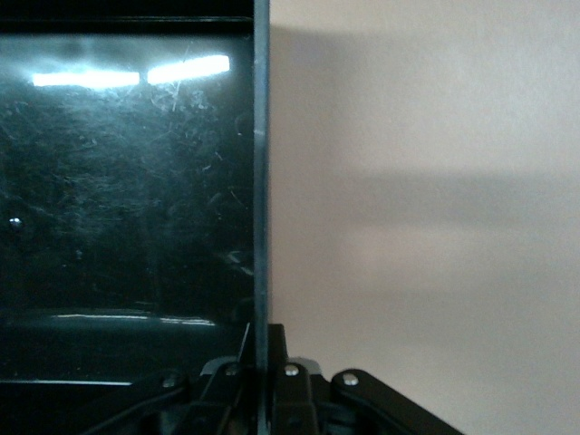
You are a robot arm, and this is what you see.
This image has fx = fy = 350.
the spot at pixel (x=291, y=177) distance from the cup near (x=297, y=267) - cup not visible
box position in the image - (x=261, y=163)
